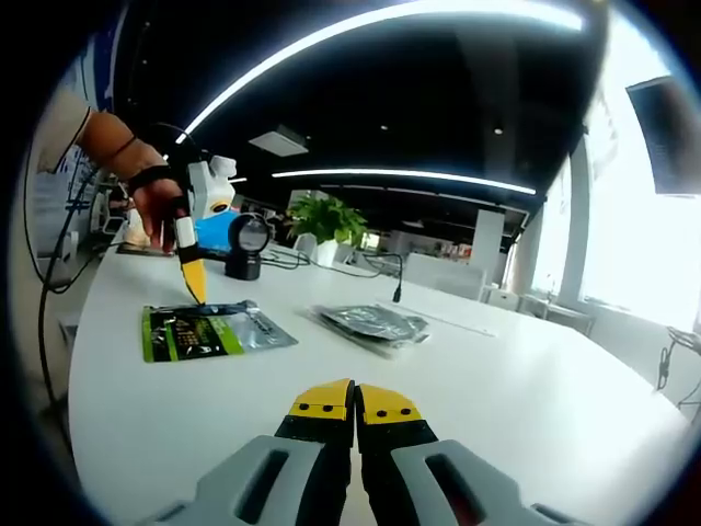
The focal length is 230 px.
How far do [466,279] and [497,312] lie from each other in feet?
1.274

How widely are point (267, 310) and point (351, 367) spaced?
0.527 ft

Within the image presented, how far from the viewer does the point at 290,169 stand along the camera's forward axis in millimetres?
4898

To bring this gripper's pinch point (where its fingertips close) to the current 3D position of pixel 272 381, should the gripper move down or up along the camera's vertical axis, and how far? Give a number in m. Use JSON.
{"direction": "down", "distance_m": 0.028}

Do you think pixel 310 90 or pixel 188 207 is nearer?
pixel 188 207

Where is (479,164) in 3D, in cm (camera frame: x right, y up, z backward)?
(186.4, 170.8, -314.0)

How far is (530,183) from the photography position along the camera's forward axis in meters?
3.003

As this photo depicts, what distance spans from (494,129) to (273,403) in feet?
10.315

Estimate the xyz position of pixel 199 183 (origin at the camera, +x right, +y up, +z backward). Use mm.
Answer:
(-212, 113, -230)

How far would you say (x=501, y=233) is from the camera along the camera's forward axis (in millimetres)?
4833

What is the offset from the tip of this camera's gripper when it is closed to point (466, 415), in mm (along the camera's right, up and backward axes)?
(72, -63, -21)

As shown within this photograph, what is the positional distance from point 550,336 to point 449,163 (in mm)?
3655

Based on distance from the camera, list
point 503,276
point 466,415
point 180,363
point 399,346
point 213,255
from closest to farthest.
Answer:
1. point 180,363
2. point 466,415
3. point 399,346
4. point 213,255
5. point 503,276

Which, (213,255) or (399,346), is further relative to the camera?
(213,255)

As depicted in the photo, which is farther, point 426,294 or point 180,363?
point 426,294

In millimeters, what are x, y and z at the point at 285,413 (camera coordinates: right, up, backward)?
(-49, -90, -120)

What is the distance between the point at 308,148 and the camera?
3.893 meters

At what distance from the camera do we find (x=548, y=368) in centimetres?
25.6

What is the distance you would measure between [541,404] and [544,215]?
437.7cm

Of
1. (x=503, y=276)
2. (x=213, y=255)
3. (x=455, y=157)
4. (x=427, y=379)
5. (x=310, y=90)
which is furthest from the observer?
(x=503, y=276)

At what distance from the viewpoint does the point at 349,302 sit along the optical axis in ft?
1.523

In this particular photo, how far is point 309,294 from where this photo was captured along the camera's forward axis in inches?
18.08

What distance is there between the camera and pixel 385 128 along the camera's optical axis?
2.935m

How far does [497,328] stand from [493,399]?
38.2 centimetres

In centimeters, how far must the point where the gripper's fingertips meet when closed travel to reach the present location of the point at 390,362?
11.8

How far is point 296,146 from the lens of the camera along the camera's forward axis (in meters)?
3.607

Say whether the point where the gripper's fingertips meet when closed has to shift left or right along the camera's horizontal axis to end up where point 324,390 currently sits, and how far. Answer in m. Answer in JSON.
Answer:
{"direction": "left", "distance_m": 0.028}
